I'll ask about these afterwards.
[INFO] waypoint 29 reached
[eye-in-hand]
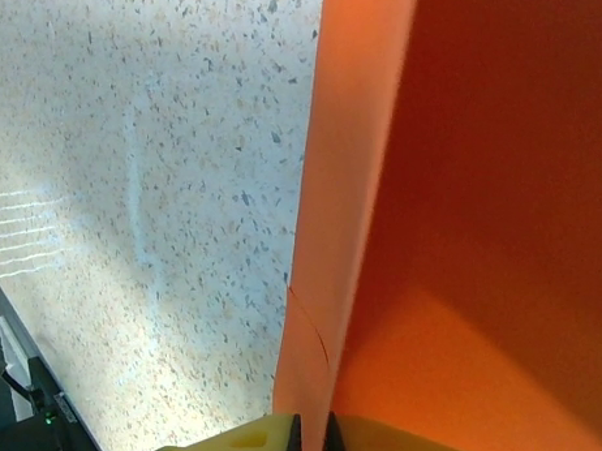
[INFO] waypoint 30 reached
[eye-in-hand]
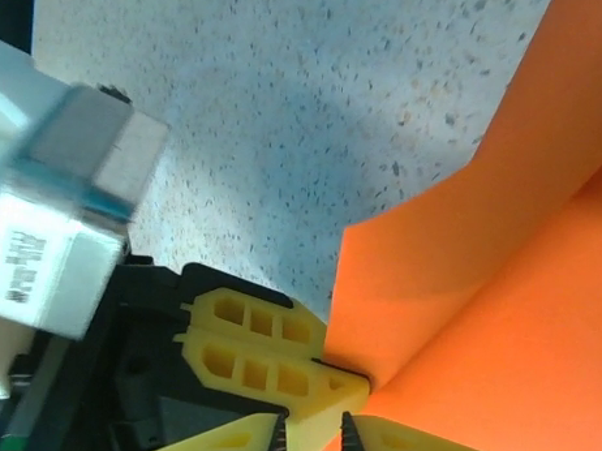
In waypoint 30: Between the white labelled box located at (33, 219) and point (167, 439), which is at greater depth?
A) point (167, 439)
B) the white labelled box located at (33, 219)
A)
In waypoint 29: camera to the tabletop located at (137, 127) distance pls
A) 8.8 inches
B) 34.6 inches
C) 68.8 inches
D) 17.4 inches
A)
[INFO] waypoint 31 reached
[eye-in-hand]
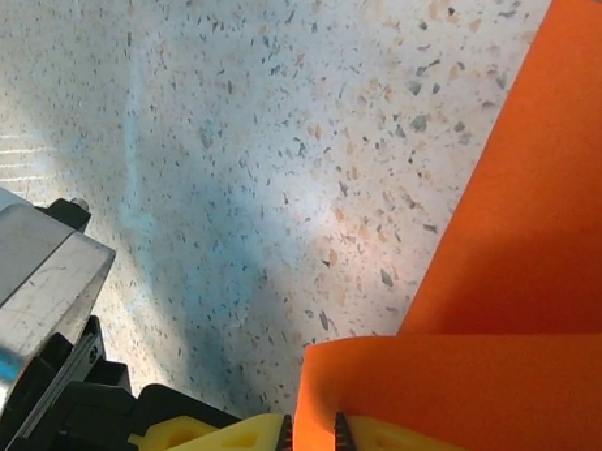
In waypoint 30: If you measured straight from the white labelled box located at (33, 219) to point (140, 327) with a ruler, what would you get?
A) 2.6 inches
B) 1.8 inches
A)
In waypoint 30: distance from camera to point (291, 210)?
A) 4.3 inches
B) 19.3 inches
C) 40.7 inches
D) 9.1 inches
D)
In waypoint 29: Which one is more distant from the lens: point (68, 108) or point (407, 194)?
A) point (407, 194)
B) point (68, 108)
B)
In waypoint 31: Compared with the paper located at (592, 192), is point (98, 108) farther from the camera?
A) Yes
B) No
A)
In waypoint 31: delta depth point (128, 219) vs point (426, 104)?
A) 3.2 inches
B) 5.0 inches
B)
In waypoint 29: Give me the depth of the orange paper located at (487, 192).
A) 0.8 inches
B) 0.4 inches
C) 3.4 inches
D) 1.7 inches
C)
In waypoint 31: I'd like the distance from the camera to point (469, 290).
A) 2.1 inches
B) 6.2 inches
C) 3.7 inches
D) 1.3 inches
C)
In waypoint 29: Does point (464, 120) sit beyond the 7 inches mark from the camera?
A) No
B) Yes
A)
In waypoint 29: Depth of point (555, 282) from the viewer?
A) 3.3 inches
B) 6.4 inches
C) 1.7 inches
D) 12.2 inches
A)
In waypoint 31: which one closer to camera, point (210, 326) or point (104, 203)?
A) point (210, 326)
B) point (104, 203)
A)
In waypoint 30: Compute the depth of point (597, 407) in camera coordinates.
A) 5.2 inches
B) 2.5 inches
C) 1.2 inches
A)
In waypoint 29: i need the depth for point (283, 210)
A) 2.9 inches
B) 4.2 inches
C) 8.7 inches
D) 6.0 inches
D)
